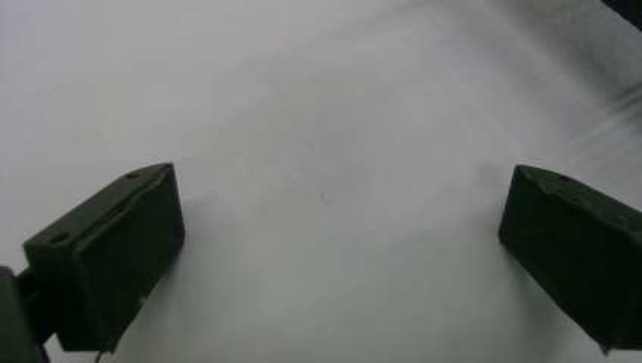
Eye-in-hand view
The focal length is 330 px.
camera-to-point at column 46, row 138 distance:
0.141 meters
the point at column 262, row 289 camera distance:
0.122 meters
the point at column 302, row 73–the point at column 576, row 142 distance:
0.125 meters
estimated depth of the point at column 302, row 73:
0.153 meters
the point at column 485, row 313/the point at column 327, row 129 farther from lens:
The point at column 327, row 129
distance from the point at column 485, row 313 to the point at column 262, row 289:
0.082 meters
